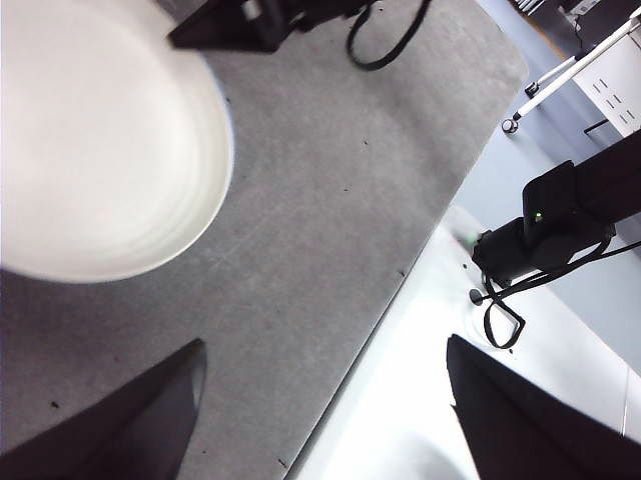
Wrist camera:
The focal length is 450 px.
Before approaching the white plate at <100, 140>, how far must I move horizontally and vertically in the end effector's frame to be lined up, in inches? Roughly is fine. 6 inches left, 1 inch up
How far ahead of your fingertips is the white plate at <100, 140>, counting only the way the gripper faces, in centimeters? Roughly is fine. about 22 centimeters
